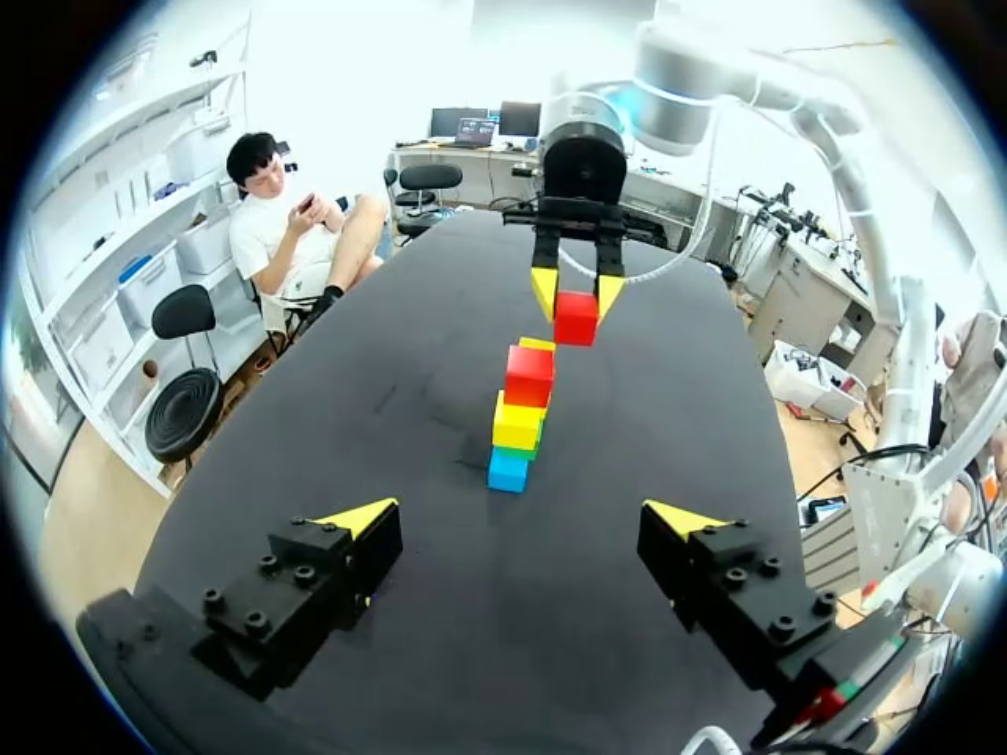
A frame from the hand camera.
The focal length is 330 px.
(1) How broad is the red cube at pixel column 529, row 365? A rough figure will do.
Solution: roughly 29 mm
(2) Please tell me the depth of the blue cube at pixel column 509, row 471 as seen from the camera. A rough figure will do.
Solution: roughly 260 mm
